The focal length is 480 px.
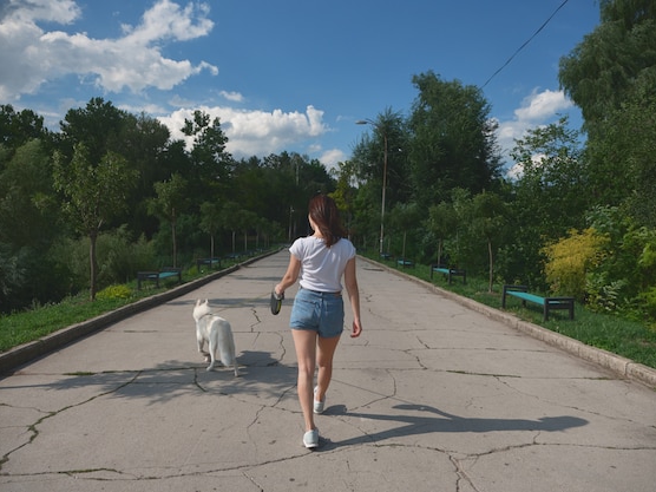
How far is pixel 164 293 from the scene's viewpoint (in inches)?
480

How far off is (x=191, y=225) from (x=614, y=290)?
1434 inches

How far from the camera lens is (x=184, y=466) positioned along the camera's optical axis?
3266 mm

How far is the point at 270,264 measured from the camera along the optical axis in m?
27.9

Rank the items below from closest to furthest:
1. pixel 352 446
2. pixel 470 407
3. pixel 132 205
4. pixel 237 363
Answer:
pixel 352 446 → pixel 470 407 → pixel 237 363 → pixel 132 205

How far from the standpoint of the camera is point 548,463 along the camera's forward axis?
3450mm

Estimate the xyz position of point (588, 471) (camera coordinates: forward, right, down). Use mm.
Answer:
(3348, 1822, 1579)

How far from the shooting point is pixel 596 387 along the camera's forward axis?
17.7 feet

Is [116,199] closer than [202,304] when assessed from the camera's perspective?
No

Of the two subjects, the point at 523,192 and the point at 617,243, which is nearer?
the point at 617,243

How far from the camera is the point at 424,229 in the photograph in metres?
31.8

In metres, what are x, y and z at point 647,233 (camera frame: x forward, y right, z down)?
(10.22, 6.81, -0.28)

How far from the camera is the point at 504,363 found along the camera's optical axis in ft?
20.8

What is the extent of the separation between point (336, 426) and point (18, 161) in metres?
26.3

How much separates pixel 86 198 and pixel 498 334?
939 centimetres

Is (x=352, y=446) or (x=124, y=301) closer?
(x=352, y=446)

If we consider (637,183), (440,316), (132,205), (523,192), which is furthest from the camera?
(132,205)

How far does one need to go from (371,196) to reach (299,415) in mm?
35819

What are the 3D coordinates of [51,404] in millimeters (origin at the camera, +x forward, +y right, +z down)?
(4473, -2612, 1492)

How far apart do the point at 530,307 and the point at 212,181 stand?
149ft

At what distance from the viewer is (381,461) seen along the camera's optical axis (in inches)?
134

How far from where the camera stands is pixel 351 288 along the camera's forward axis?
3.81 meters

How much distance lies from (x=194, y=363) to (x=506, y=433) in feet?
12.1
